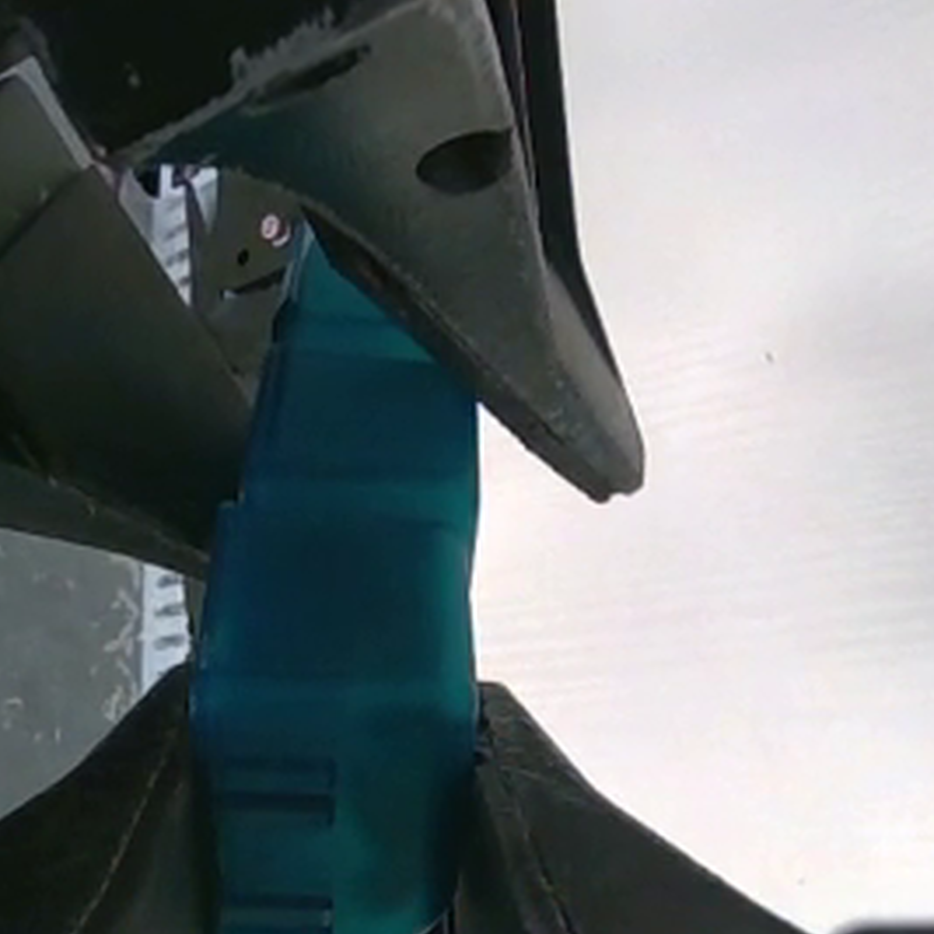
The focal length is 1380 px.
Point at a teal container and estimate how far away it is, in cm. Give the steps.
Position in the image: (348, 596)
Edge pixels: (204, 603), (470, 603)
Span in pixels = 470 - 204 = 266 px
Real span ≈ 2.3 cm
Distance from the camera = focal length * real span / span in pixels = 1380 * 2.3 / 266 = 11.9 cm
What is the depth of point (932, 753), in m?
0.29
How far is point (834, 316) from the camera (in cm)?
31.7
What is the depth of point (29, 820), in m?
0.10
